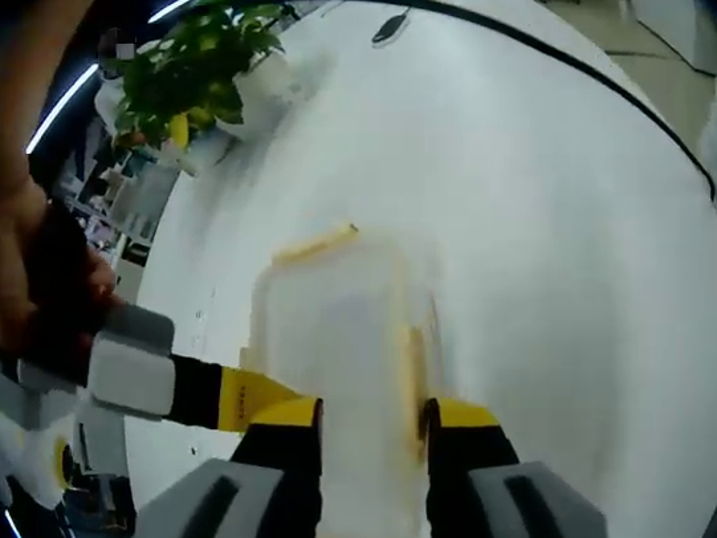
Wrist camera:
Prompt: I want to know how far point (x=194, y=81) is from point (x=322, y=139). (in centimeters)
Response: 26 cm

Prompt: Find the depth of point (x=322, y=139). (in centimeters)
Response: 34 cm

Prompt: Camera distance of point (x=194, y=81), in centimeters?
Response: 32 cm

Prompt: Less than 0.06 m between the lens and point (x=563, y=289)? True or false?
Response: false

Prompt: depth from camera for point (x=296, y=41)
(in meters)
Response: 0.79 m

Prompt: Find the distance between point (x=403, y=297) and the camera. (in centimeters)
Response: 20 cm

